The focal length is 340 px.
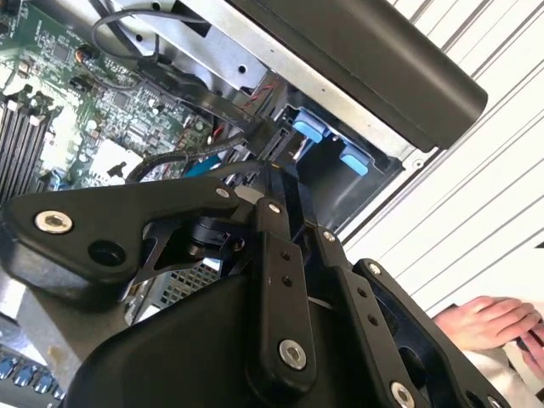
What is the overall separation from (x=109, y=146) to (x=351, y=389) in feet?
1.075

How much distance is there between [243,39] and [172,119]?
0.634 feet

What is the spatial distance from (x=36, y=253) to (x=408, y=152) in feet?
0.511

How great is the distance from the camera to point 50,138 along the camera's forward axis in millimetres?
331

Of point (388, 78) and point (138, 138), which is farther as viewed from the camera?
point (138, 138)

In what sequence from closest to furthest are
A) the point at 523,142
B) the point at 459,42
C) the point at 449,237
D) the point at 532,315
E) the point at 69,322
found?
the point at 69,322, the point at 459,42, the point at 523,142, the point at 449,237, the point at 532,315

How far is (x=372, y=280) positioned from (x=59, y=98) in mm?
330

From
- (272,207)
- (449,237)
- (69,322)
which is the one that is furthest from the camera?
(449,237)

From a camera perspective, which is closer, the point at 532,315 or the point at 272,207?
the point at 272,207

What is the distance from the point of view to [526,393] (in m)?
0.742

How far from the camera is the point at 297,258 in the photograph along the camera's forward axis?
0.095 meters

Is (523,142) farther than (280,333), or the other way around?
(523,142)

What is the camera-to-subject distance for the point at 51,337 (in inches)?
2.51

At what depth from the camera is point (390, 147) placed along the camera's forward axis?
6.46 inches

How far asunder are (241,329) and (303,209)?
70 millimetres

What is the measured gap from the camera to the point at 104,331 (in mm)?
67

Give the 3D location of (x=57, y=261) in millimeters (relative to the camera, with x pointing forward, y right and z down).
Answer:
(63, -40, 11)

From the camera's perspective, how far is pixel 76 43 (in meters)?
0.289

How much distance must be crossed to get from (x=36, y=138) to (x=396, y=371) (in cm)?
38.1

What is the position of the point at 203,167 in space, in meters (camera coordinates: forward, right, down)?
(0.249, -0.050, -0.026)

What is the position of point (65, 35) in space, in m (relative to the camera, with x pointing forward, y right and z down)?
(0.286, -0.176, -0.144)

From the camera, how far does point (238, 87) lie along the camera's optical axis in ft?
0.731

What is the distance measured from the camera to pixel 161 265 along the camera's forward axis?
0.355 feet
